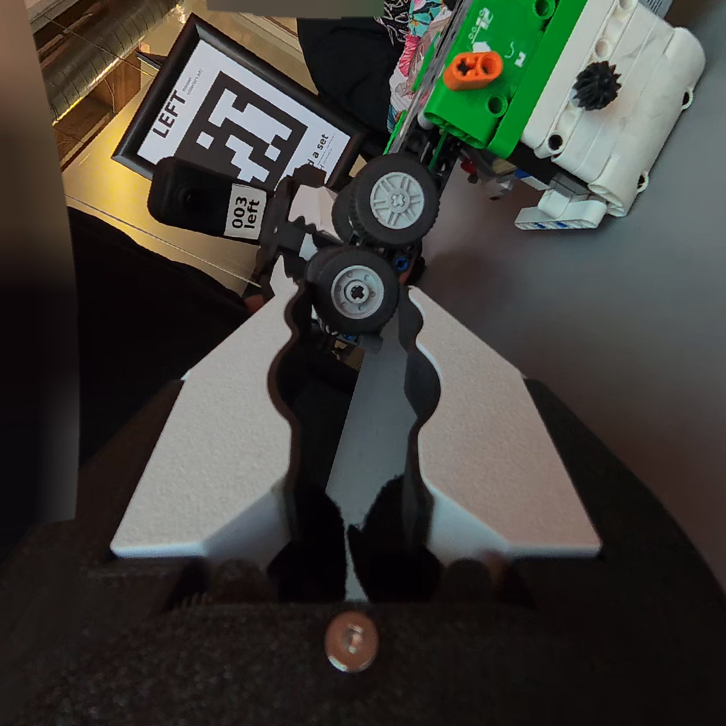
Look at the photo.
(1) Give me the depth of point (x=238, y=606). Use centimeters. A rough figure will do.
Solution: About 5 cm.
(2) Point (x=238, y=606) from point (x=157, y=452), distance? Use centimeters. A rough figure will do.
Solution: About 3 cm.
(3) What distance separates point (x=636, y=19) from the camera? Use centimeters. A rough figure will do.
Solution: About 14 cm.
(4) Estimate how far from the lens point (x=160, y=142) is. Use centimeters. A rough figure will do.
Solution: About 63 cm.
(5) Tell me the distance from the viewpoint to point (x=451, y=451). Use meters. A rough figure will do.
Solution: About 0.08 m.
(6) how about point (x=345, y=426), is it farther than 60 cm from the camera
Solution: Nope.
